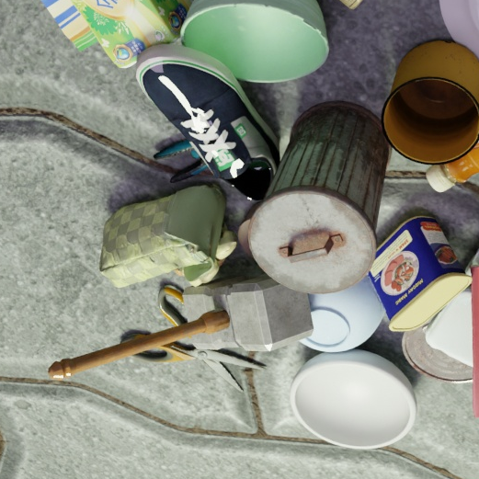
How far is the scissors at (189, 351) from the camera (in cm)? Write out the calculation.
Edges: (164, 284), (259, 369)
Physical size across the line of sight ≈ 18.9 cm
Size in pixels = sqrt((259 - 164)^2 + (369 - 284)^2) = 127 px
Focal length ≈ 840 px
Depth = focal length * physical size / size in pixels = 840 * 18.9 / 127 = 125.0 cm
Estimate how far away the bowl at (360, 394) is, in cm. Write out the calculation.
Edges: (290, 399), (415, 399)
Physical size across the line of sight ≈ 17.6 cm
Size in pixels = 415 - 290 = 125 px
Depth = focal length * physical size / size in pixels = 840 * 17.6 / 125 = 118.3 cm
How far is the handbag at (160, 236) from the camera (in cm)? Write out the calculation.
Edges: (102, 242), (236, 242)
Physical size across the line of sight ≈ 17.1 cm
Size in pixels = 236 - 102 = 134 px
Depth = focal length * physical size / size in pixels = 840 * 17.1 / 134 = 107.2 cm
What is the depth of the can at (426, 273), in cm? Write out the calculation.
Edges: (391, 233), (438, 312)
Physical size across the line of sight ≈ 11.1 cm
Size in pixels = sqrt((438 - 391)^2 + (312 - 233)^2) = 92 px
Depth = focal length * physical size / size in pixels = 840 * 11.1 / 92 = 101.3 cm
